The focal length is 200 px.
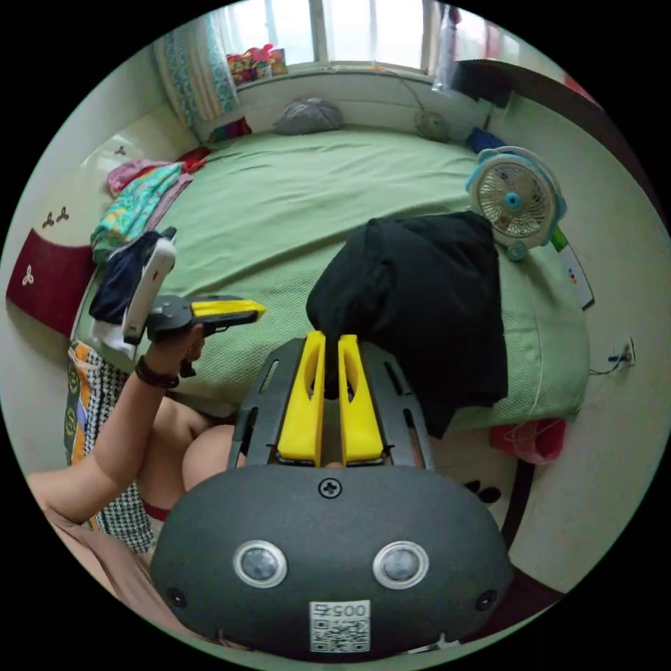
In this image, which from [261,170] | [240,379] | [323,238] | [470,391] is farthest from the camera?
[261,170]

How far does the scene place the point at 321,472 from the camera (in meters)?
0.048

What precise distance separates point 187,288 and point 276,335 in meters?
0.303

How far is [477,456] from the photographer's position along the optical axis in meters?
0.666

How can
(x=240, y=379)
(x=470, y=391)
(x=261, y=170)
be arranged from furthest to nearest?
(x=261, y=170), (x=240, y=379), (x=470, y=391)

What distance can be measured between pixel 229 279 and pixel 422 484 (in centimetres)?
49.2

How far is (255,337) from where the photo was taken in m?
0.363

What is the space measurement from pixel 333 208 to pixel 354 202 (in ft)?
0.213

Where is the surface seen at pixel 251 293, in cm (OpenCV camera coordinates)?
(-18.7, -10.2, 39.6)

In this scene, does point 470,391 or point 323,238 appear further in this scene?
point 323,238

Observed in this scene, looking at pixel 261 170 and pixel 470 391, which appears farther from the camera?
pixel 261 170

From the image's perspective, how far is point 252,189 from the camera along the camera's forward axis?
0.533 meters

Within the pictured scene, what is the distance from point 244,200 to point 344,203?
1.120 feet

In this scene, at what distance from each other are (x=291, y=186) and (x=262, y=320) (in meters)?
0.488

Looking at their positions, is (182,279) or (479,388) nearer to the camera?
(479,388)

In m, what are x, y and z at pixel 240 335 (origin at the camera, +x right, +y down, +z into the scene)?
(-0.198, -0.011, 0.367)

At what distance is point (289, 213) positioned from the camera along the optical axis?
1.530 ft

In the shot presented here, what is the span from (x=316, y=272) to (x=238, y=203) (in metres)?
0.431

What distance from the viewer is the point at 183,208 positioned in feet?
1.820

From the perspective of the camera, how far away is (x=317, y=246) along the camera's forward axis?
0.414 m

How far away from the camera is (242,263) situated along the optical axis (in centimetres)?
41.6

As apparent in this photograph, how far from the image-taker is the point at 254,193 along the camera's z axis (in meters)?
0.520

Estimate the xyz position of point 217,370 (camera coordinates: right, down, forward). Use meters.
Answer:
(-0.245, 0.062, 0.352)
